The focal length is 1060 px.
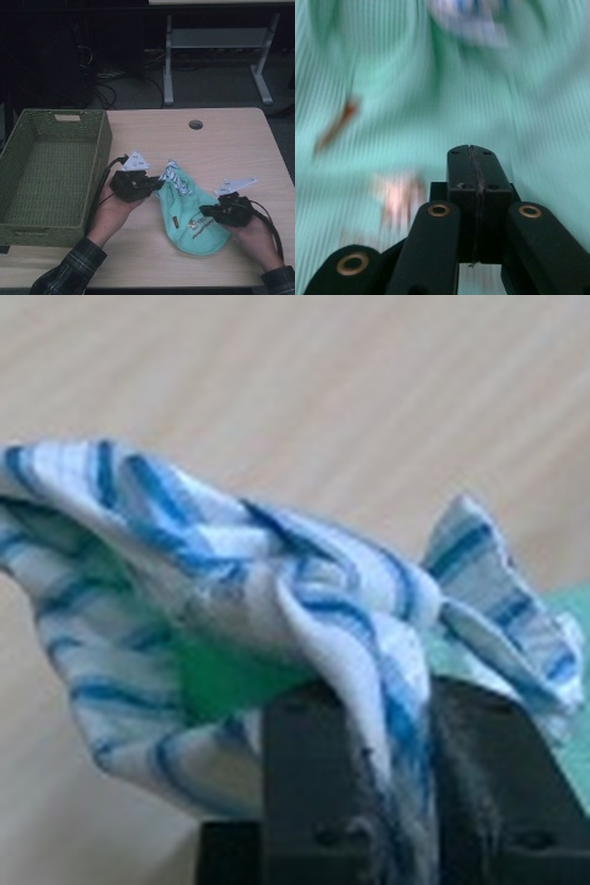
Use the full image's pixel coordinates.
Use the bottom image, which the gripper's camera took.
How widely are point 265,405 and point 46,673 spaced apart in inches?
4.54

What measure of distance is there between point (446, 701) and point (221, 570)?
0.035m

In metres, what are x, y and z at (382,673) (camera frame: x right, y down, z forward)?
(0.008, 0.008, 0.102)

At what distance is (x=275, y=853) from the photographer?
7.6 centimetres

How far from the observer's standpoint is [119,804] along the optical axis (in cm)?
22.5

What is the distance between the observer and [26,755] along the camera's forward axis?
0.232 m

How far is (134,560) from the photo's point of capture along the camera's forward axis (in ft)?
0.443

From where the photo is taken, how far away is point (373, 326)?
1.154 feet

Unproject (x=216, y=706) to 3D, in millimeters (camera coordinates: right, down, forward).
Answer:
(-11, 17, 147)

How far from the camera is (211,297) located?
0.357 metres

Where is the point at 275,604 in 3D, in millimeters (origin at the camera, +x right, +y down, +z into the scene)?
(-2, 2, 111)

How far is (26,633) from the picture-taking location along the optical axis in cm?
25.6

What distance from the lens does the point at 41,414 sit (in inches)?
12.30

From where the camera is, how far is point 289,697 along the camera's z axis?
0.331 ft
